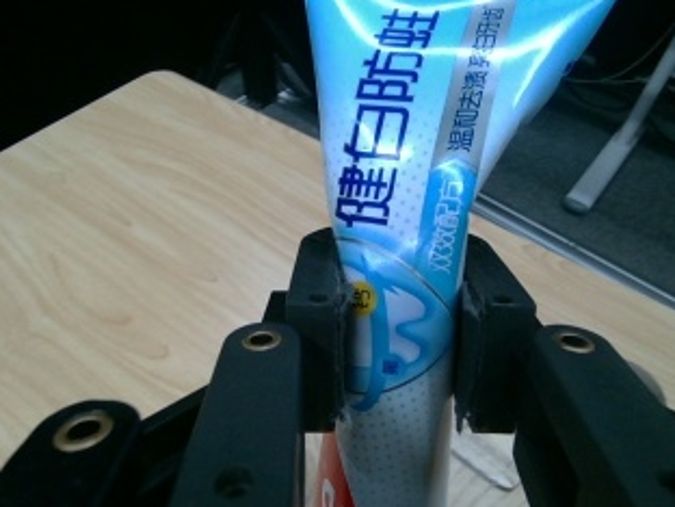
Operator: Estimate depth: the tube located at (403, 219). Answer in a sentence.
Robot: Looking through the camera, the tube located at (403, 219) is about 8.3 cm away.
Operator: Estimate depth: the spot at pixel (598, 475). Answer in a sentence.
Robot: Looking through the camera, the spot at pixel (598, 475) is about 5.1 cm away.
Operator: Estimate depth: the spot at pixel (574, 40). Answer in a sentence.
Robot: Looking through the camera, the spot at pixel (574, 40) is about 8.0 cm away.
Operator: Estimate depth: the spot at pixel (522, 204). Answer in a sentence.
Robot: Looking through the camera, the spot at pixel (522, 204) is about 127.8 cm away.
